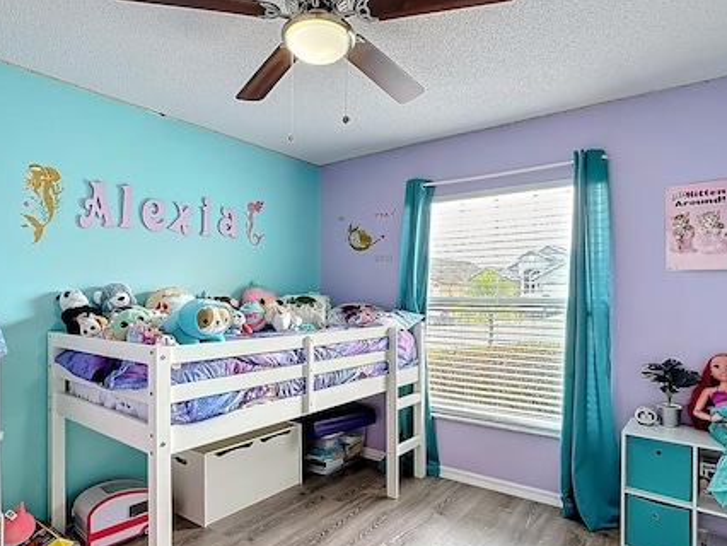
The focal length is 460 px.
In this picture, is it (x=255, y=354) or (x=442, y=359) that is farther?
(x=442, y=359)

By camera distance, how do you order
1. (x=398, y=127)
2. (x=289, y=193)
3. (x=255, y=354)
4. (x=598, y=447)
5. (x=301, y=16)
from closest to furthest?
1. (x=301, y=16)
2. (x=255, y=354)
3. (x=598, y=447)
4. (x=398, y=127)
5. (x=289, y=193)

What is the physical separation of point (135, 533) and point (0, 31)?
7.94ft

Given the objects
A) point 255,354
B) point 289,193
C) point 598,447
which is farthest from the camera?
point 289,193

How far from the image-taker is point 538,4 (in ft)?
5.90

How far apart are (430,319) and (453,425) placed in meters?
0.75

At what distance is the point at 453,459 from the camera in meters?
3.14

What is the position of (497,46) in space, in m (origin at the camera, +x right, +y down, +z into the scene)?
(0.59, -0.99, 2.09)

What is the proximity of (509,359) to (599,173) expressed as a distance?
1235mm

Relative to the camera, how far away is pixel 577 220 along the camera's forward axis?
2669mm

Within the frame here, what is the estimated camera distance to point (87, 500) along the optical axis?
2.28 metres

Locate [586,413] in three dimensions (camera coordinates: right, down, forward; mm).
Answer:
(1256, 802, 2566)

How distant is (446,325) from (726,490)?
1.72 meters

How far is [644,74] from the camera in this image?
7.70 feet

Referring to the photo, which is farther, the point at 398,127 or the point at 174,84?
the point at 398,127

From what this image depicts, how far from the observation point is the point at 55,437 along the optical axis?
229 cm

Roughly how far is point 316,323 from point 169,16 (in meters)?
1.85

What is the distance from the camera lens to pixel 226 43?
6.75 feet

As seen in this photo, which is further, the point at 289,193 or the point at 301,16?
the point at 289,193

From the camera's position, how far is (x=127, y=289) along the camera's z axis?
2490 mm

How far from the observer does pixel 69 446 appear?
237 cm

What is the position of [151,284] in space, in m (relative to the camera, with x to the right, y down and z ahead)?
(-1.27, 0.08, 2.75)

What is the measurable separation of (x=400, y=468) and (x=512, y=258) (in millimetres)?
1633
